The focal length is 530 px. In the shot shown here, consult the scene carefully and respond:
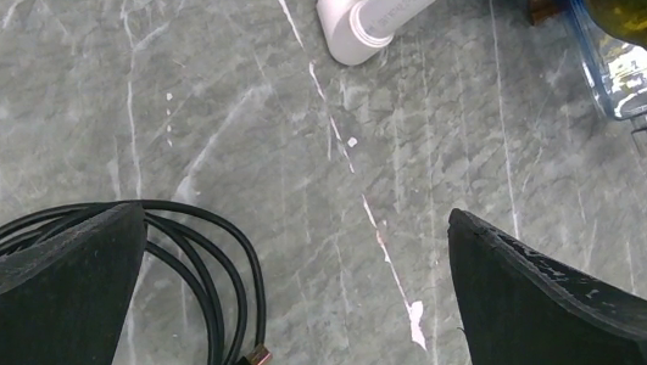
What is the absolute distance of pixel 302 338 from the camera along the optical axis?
335 mm

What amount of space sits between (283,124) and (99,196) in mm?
124

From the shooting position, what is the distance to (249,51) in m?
0.351

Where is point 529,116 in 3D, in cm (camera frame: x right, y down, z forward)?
(17.5, -5.7, 44.5)

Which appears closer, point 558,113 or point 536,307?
point 536,307

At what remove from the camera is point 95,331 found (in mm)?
119

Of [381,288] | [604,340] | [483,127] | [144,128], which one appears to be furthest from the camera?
[483,127]

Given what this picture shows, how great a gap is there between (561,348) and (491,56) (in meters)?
0.392

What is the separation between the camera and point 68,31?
30.7 cm

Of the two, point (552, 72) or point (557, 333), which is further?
point (552, 72)

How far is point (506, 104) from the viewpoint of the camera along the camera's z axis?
1.430 feet

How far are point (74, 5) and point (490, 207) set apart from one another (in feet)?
1.063

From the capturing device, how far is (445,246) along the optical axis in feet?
1.276

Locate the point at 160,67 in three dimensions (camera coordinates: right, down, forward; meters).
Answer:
(-0.102, -0.072, 0.325)

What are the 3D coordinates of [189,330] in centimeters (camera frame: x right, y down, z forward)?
(-7.8, 8.6, 30.8)

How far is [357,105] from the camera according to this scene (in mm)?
378

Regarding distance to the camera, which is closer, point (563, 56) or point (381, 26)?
point (381, 26)

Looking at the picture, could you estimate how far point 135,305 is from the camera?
298 mm

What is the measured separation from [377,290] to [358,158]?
9.1 cm

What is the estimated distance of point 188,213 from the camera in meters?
0.309

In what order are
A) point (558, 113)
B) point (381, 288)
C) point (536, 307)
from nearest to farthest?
1. point (536, 307)
2. point (381, 288)
3. point (558, 113)

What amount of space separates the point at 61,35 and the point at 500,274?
29.3cm

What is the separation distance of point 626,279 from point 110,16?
459 mm
